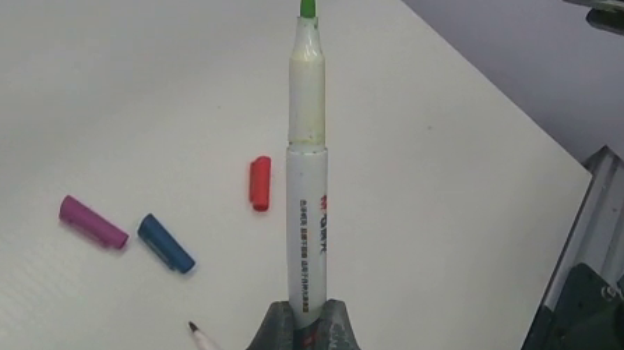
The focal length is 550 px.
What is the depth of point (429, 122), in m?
0.514
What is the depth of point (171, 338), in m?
0.309
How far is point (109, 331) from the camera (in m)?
0.296
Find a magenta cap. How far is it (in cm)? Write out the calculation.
Position in the image: (92, 222)
Edges: (61, 204), (123, 247)
Apparent size = √((123 - 61)² + (247 - 204)²) = 75 px
Real size ≈ 4.2 cm
Distance = focal length · real size / apparent size = 550 · 4.2 / 75 = 30.8 cm
